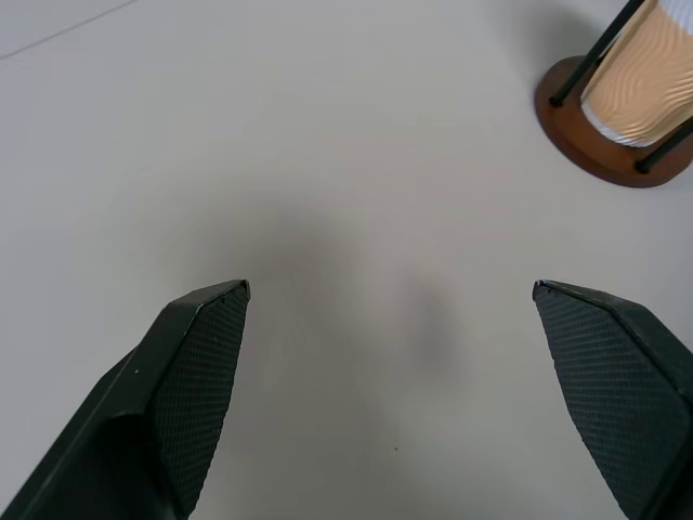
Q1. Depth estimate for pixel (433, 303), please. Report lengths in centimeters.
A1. about 19.8 centimeters

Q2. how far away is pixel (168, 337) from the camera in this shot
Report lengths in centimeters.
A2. about 6.8 centimeters

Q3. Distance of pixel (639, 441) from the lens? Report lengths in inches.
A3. about 2.6 inches

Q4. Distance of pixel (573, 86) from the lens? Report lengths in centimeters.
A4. about 26.7 centimeters

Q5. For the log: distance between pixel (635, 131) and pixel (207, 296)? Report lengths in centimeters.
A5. about 27.0 centimeters

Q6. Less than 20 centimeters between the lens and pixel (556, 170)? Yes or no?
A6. no

